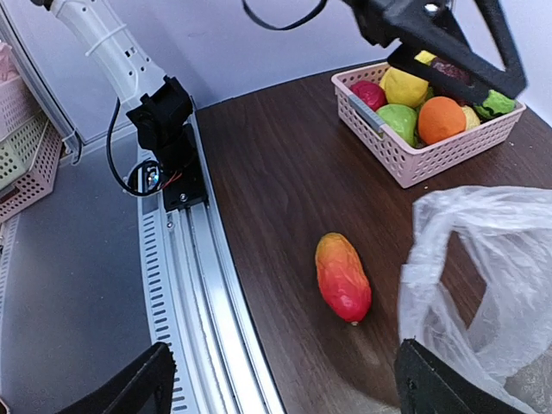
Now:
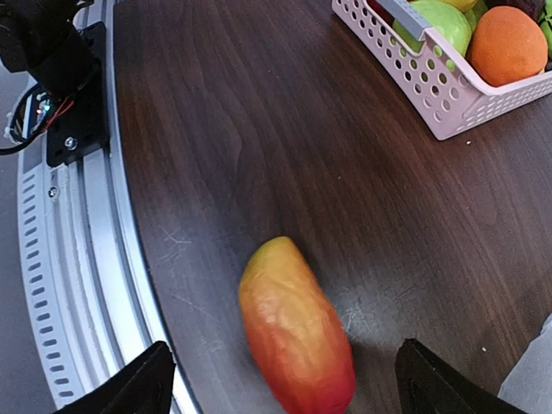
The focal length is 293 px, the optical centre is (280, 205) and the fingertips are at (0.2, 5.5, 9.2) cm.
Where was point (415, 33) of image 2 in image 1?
[376, 128]
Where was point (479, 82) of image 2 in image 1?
[408, 149]
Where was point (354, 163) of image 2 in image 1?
[351, 206]
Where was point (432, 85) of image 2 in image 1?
[393, 156]
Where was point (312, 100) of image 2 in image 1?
[327, 173]
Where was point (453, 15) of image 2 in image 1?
[403, 111]
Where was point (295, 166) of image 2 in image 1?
[318, 209]
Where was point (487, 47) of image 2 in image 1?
[424, 125]
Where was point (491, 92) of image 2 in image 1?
[415, 152]
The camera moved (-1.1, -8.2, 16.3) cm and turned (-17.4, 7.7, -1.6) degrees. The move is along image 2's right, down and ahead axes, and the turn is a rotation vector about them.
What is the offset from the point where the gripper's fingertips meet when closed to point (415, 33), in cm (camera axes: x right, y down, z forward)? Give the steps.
Same point in image 1: (376, 128)
Lens distortion: too large to triangulate
Depth ≈ 16.6 cm
Right of the camera ≈ 9.5 cm
Down from the camera ≈ -12.1 cm
From the fingertips = (right, down, depth) − fingertips = (9.5, -12.1, 16.6) − (0.2, 5.5, 9.2) = (9.3, -17.6, 7.4) cm
Between the fingers? no
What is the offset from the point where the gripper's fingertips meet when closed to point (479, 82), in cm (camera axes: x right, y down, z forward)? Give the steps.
Same point in image 1: (408, 149)
Lens distortion: too large to triangulate
Depth ≈ 14.3 cm
Right of the camera ≈ 12.5 cm
Down from the camera ≈ -7.7 cm
From the fingertips = (right, down, depth) − fingertips = (12.5, -7.7, 14.3) − (0.2, 5.5, 9.2) = (12.3, -13.2, 5.1) cm
Between the fingers? no
